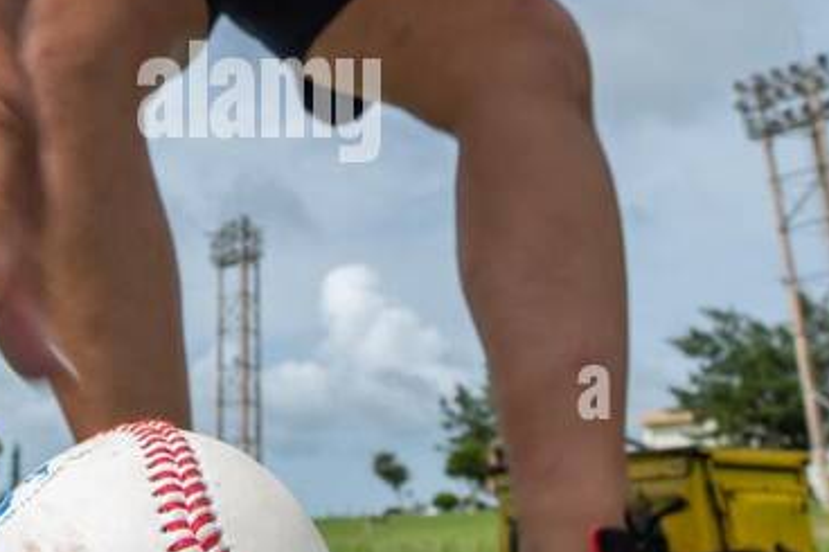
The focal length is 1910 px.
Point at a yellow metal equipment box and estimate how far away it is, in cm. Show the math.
Position in the image: (715, 521)
Edges: (498, 499), (816, 535)
Size in pixels = √((816 − 498)² + (535 − 499)²) = 320 px
Actual size ≈ 29.0 cm
Depth = focal length × actual size / size in pixels = 1910 × 29.0 / 320 = 173.1 cm
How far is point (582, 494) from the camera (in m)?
1.38
